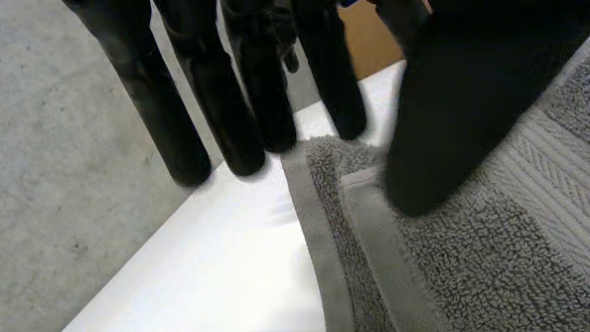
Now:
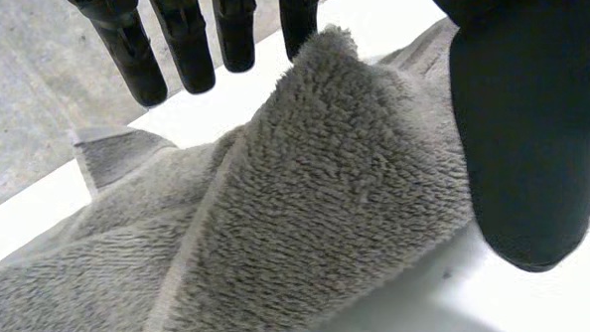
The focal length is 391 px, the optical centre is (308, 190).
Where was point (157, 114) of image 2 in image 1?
[78, 329]
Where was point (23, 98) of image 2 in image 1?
out of view
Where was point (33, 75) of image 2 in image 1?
out of view
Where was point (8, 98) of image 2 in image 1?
out of view
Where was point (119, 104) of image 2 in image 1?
[28, 330]
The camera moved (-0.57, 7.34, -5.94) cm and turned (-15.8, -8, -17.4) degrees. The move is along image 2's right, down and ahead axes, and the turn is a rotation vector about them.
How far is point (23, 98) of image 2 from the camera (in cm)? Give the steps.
Match in image 1: out of view, so can't triangulate
Estimated depth ≈ 60.4 cm
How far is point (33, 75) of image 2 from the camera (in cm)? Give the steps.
Match in image 1: out of view, so can't triangulate
Estimated depth ≈ 60.7 cm
